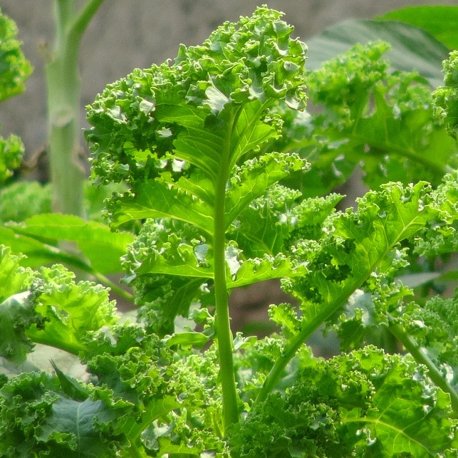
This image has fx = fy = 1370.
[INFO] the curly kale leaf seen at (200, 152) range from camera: 89 cm
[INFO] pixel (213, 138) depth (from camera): 89 cm
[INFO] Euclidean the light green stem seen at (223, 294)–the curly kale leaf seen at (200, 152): 10 cm
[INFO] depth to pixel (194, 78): 87 cm
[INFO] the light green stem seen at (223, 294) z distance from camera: 92 cm
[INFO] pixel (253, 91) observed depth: 87 cm
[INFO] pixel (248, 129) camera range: 90 cm
